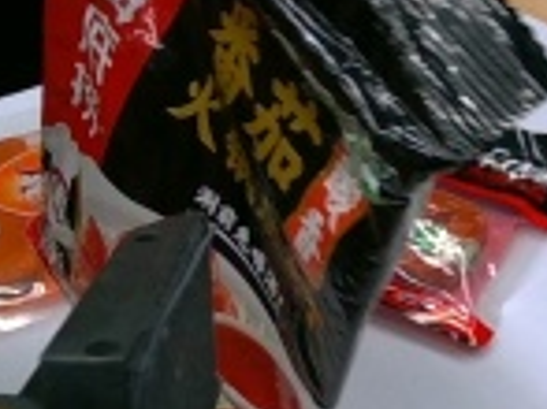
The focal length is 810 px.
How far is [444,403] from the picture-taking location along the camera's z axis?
330 millimetres

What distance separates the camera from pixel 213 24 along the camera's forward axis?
180 millimetres

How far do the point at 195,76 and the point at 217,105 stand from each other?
10mm

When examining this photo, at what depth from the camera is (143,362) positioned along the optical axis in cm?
7.1

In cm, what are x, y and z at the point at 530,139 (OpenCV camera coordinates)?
(14.5, -3.7, 44.4)

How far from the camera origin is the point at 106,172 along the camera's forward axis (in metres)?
0.226

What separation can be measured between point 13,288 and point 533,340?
0.800 feet

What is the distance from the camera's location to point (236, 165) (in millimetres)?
184

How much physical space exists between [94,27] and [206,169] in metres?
0.053

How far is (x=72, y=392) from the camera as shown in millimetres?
70

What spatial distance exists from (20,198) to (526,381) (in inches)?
10.65

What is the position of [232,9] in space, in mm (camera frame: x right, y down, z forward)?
(-8, -42, 174)

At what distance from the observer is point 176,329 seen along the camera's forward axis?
0.080 metres

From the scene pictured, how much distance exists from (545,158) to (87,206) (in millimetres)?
282

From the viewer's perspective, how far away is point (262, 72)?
0.169 metres

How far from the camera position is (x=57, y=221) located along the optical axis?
256mm

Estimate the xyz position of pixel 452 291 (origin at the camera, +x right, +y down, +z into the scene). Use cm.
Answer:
(8.2, 4.0, 36.3)
